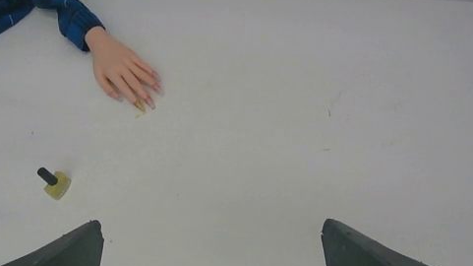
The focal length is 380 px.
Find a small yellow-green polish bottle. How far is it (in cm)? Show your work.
Position in the image: (59, 181)
Opposite edges: (41, 168), (64, 192)
Size in the image = sqrt((64 - 41)**2 + (192 - 168)**2) = 33 px
Real size ~ 5.3 cm
Distance = focal length * real size / size in the image = 380 * 5.3 / 33 = 61.0 cm
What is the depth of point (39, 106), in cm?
73.6
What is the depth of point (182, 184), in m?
0.609
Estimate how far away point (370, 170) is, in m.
0.567
